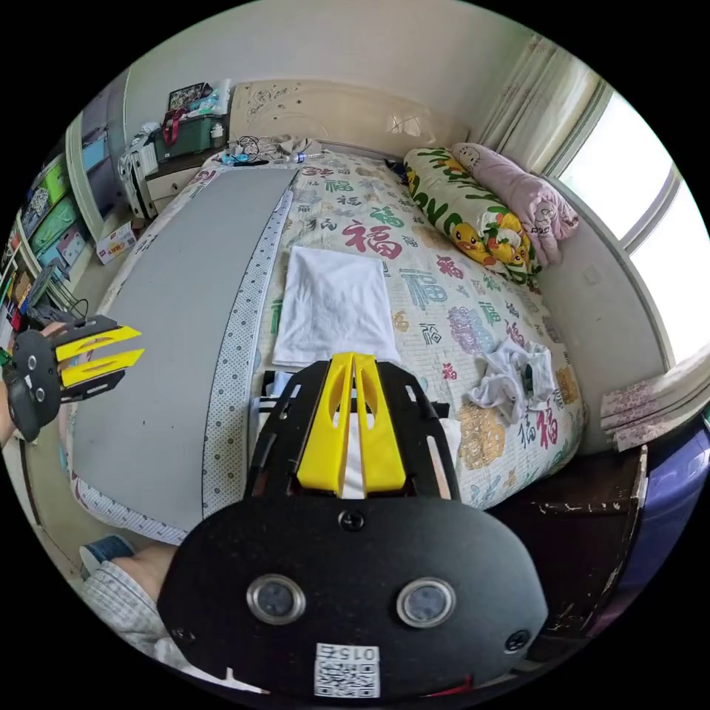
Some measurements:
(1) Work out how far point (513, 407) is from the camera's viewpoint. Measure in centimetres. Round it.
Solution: 56 cm, roughly.
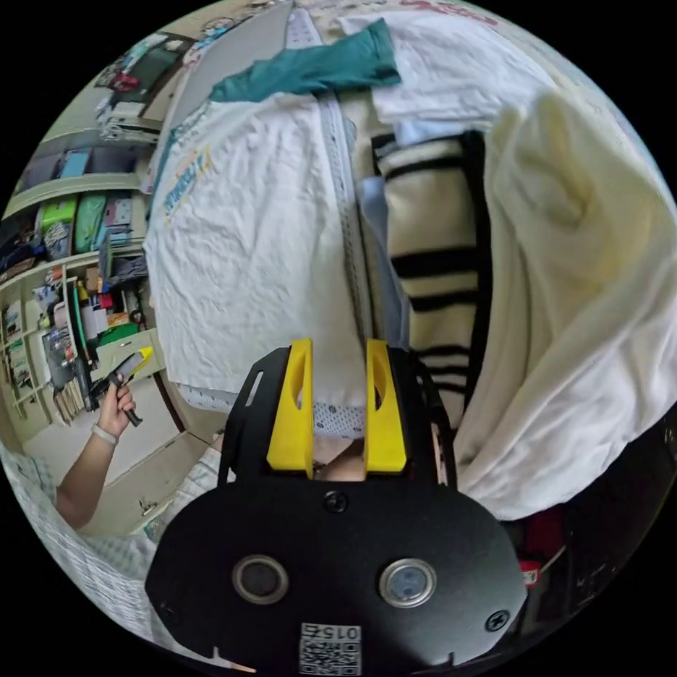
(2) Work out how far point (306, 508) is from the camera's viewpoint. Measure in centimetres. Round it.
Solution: 4 cm, roughly.
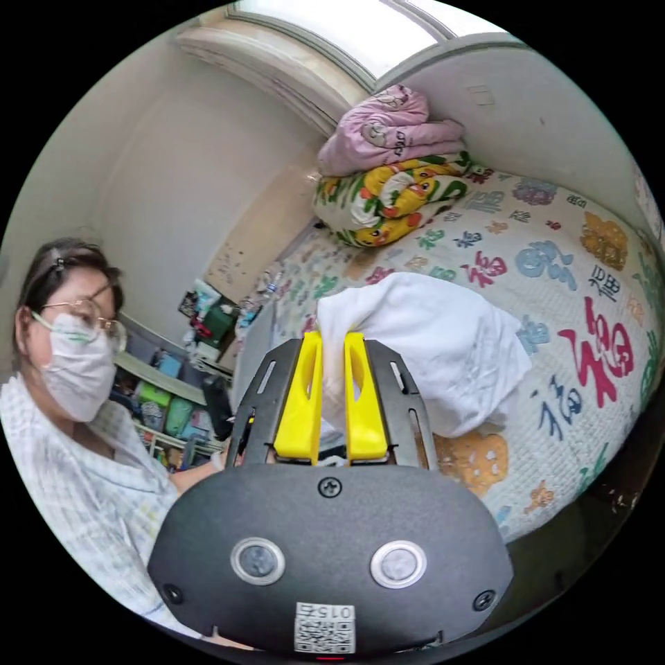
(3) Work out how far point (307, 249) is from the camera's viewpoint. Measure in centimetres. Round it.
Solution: 147 cm, roughly.
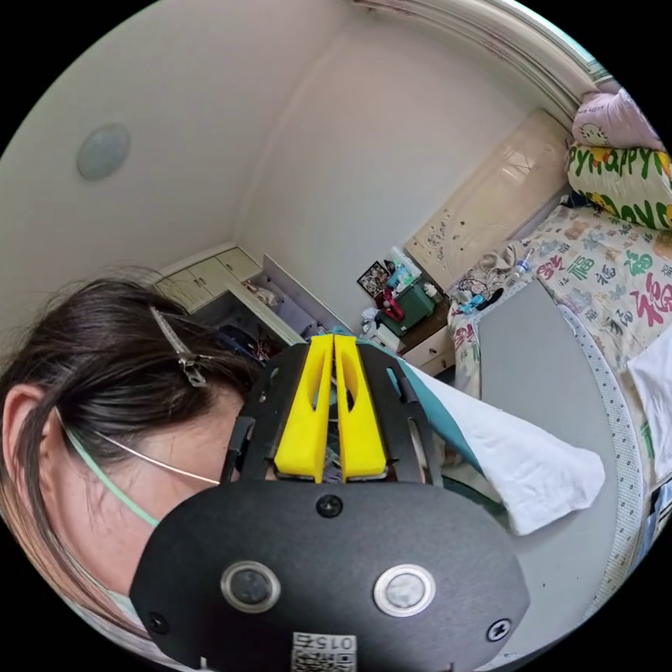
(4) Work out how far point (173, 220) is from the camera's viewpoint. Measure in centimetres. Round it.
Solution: 169 cm, roughly.
